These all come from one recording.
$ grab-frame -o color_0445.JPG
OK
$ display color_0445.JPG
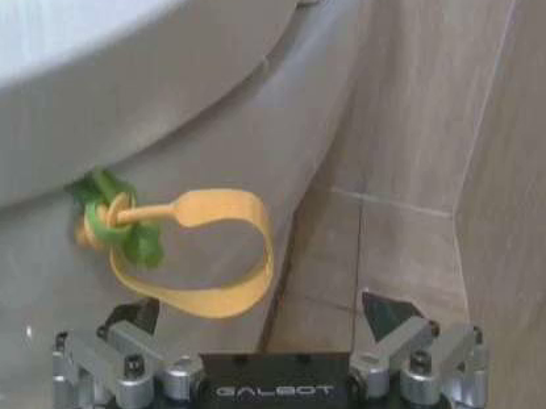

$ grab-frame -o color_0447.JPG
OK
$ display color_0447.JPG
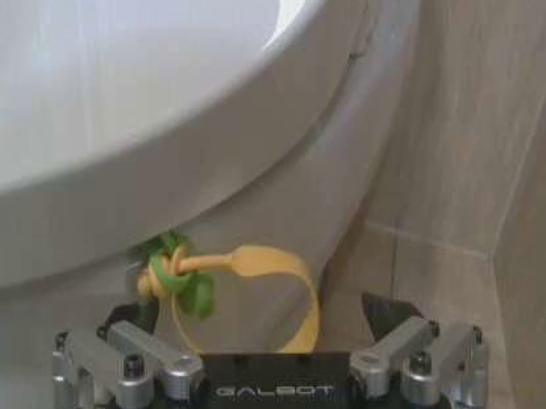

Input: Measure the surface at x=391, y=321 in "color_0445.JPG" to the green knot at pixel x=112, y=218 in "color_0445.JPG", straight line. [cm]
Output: about 13.0cm
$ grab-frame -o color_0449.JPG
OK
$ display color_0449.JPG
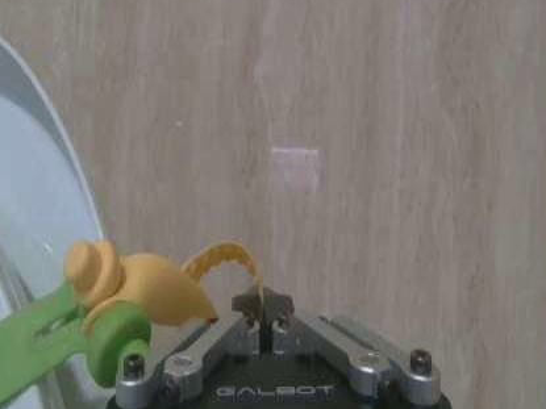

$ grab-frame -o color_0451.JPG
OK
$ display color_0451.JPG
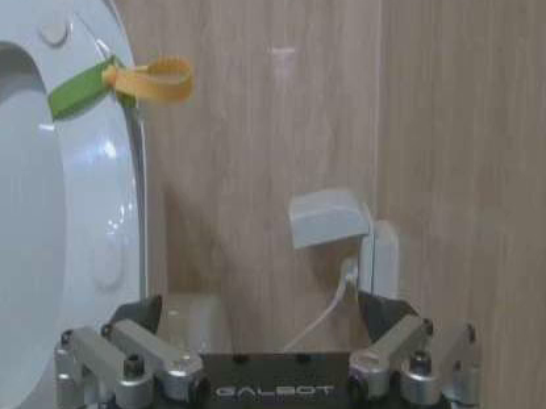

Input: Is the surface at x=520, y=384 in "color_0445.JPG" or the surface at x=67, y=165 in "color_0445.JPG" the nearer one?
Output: the surface at x=67, y=165 in "color_0445.JPG"
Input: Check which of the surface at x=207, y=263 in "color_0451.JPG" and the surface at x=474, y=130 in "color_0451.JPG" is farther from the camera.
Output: the surface at x=207, y=263 in "color_0451.JPG"
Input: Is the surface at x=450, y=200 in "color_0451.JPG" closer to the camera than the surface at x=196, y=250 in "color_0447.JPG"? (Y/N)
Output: N
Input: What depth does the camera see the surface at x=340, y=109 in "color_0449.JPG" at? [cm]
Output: about 42.6cm
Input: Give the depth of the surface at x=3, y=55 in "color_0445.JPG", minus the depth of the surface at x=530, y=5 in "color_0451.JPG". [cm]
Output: -14.4cm
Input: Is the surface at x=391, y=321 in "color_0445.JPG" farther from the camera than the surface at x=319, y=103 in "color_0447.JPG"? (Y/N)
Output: N
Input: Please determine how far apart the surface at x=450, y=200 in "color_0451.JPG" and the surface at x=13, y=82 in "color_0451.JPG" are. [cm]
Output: about 49.9cm
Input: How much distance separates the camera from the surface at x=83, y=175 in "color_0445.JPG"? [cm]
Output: about 19.7cm
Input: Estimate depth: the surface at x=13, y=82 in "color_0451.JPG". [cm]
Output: about 46.7cm
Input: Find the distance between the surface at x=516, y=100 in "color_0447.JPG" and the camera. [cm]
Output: about 76.3cm
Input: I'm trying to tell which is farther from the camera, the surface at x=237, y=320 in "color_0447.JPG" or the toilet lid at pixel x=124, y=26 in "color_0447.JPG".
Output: the surface at x=237, y=320 in "color_0447.JPG"
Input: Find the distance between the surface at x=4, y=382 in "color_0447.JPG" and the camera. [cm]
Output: about 22.0cm
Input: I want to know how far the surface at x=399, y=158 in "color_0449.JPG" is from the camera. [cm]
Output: about 43.0cm
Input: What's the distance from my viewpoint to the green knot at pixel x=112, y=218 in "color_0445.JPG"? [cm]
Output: about 20.1cm
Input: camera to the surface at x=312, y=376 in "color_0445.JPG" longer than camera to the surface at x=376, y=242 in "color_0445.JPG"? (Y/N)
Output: N
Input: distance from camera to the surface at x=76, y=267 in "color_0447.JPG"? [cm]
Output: about 20.4cm
